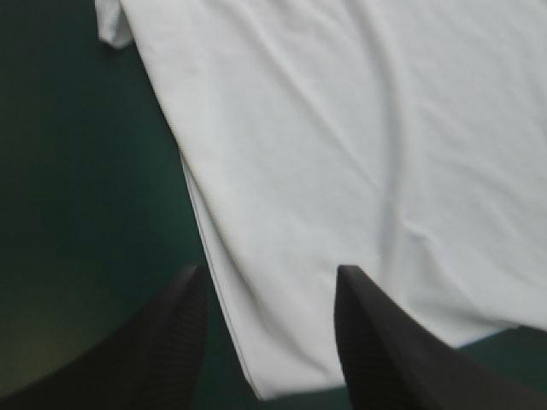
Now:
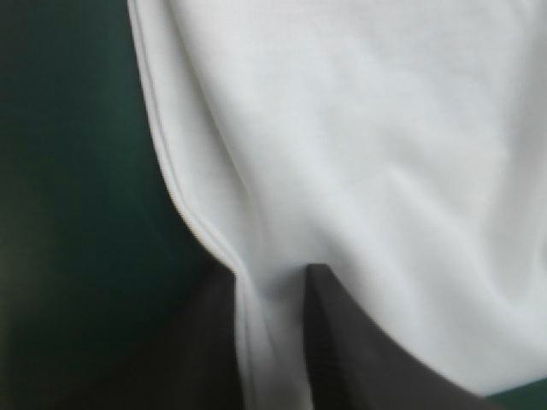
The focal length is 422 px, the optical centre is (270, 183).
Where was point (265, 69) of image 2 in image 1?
[261, 238]
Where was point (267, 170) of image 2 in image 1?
[267, 282]
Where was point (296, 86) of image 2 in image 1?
[276, 243]
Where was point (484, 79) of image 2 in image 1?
[365, 225]
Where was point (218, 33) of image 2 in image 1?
[241, 228]
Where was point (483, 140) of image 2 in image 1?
[369, 253]
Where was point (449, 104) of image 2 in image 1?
[349, 239]
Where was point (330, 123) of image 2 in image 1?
[293, 256]
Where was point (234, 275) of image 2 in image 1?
moved
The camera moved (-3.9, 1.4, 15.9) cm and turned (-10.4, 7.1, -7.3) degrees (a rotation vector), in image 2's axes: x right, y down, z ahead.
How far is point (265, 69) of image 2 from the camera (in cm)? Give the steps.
Match in image 1: (261, 238)
Lens distortion: small
Without the rotation = (261, 238) rotated by (10.4, -7.1, 7.3) degrees = (206, 156)
Parallax in y = 156 - 69 = 87 px
Pixels from centre = 156 - 183 = -27 px
Depth = (focal length * move down - pixels from centre * move ahead) / parallax = (422 * 1.4 - (-27) * 15.9) / 87 = (590.8 - (-429.3)) / 87 = 1020.1 / 87 = 11.7 cm
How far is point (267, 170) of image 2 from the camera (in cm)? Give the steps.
Match in image 1: (267, 282)
Lens distortion: small
Without the rotation = (267, 282) rotated by (10.4, -7.1, 7.3) degrees = (208, 200)
Parallax in x = 208 - 267 = -59 px
Pixels from centre = 208 - 270 = -62 px
Depth = (focal length * move right - pixels from centre * move ahead) / parallax = (422 * (-3.9) - (-62) * 15.9) / (-59) = (-1645.8 - (-985.8)) / (-59) = -660 / (-59) = 11.2 cm
